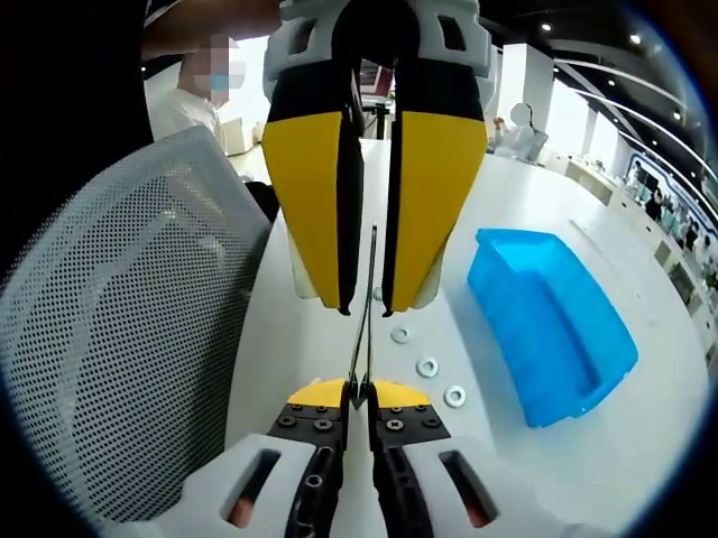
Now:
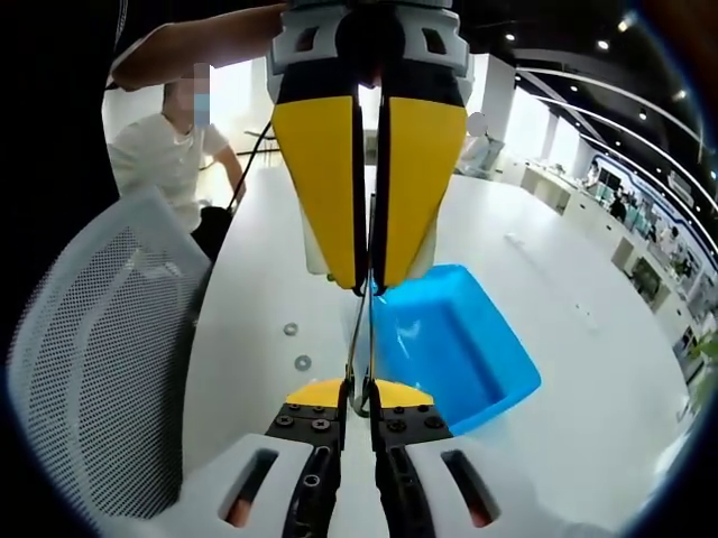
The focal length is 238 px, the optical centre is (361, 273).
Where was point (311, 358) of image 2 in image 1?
[407, 331]
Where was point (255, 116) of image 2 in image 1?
hidden
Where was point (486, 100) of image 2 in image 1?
[527, 91]
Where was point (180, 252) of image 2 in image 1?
[232, 207]
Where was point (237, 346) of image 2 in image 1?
[306, 316]
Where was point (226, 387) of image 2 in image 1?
[290, 369]
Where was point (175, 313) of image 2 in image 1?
[222, 276]
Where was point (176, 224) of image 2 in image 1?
[230, 175]
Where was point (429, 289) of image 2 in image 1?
[525, 259]
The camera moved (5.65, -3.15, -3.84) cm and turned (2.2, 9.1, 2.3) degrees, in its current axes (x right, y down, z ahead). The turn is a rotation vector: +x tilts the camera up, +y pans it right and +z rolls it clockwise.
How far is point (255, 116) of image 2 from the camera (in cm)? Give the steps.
Same point in image 1: hidden, so can't triangulate
Estimated depth ≈ 294.5 cm
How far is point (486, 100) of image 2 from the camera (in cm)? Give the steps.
Same point in image 1: (527, 91)
Lens distortion: too large to triangulate
Estimated depth ≈ 278.9 cm
